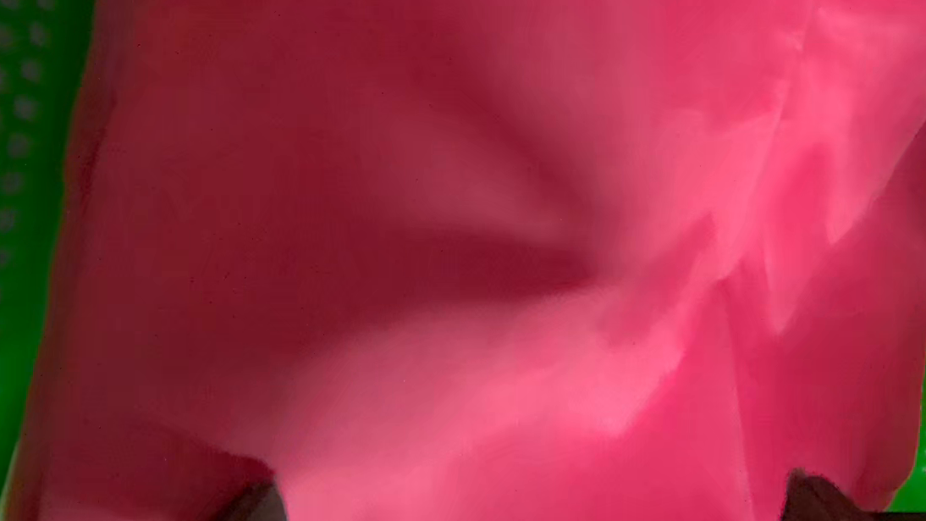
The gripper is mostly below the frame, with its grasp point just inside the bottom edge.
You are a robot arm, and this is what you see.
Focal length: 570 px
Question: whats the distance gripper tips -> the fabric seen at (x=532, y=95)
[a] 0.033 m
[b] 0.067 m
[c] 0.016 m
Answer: [b]

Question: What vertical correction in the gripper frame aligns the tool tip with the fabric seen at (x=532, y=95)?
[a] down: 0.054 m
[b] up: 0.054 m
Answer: [b]

